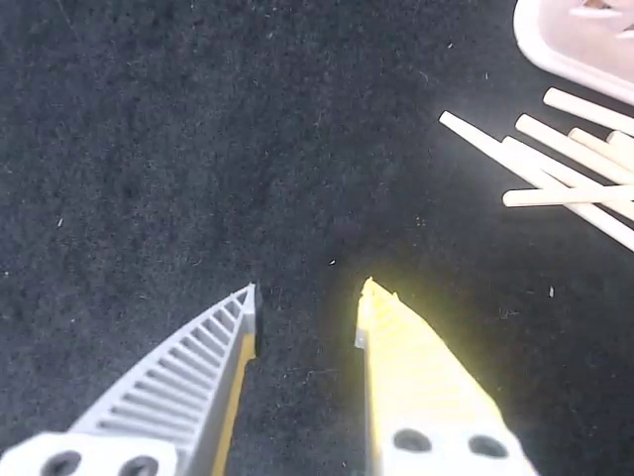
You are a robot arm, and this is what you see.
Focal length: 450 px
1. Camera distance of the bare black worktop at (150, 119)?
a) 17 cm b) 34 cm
a
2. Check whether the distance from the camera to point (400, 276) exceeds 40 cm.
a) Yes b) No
b
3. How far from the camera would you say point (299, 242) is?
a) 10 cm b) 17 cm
b
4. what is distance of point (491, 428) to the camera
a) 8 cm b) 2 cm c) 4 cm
a
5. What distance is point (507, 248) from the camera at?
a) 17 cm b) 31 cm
a
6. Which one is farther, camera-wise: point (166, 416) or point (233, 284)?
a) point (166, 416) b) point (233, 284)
b
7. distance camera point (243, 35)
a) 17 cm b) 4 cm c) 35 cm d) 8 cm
a
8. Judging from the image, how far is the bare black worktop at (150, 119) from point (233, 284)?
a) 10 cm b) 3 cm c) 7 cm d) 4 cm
c
